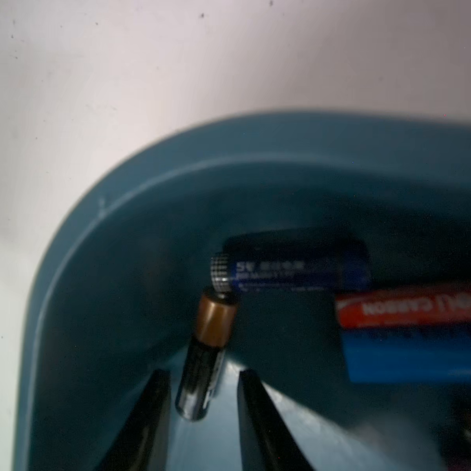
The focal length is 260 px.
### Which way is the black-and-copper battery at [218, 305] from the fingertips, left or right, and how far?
0.7 centimetres right

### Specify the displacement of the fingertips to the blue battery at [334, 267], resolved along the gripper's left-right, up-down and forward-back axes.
3.9 centimetres right, 4.6 centimetres up, 0.2 centimetres forward

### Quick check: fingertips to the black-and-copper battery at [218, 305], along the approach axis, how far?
0.9 centimetres

